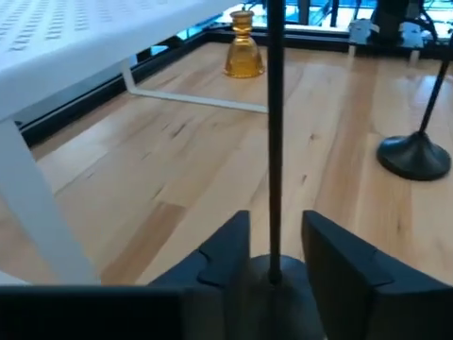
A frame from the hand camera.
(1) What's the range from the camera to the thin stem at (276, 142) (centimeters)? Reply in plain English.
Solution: Maybe 12.1 centimetres.
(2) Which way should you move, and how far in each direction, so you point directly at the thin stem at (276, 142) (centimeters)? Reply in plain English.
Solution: Correction is 0.0 centimetres left and 2.6 centimetres up.
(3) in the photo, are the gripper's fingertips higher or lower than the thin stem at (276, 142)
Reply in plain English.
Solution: The gripper's fingertips are lower in the photo.
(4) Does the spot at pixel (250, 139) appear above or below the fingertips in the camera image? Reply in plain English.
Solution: The spot at pixel (250, 139) appears above the fingertips in the camera image.
